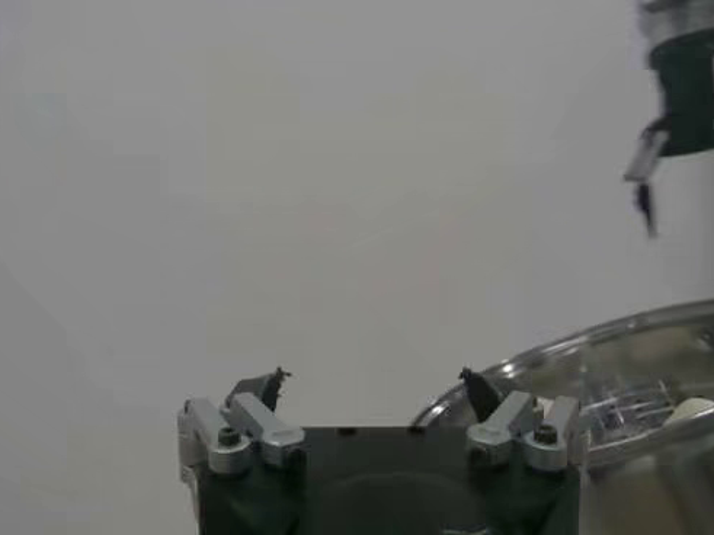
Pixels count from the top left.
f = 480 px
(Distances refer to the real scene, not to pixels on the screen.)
Any idea how far point (95,167) is from point (370,221)? Roughly is fine. Spell it out. Thirty-eight centimetres
Is distance camera to point (240,108) smaller than 200 centimetres? Return a boolean. True
what depth is point (348,415) at
Roughly is fine. Spell it out. Sixty-six centimetres
I'd like the distance from the camera to point (93,50). Roughly is fine. Spell it out. Sixty-five centimetres
How far into the scene is point (370,221), counting from the camera? Roughly is fine. Spell it out. Seventy-one centimetres
From the camera, how far is point (66,117)? Roughly is fine. Spell it out. Sixty-three centimetres
How far is point (95,167) from where the picture was taken? Roughly is fine. Spell it out. Sixty-three centimetres
distance camera point (205,198)
Roughly is fine. Spell it out. Sixty-six centimetres
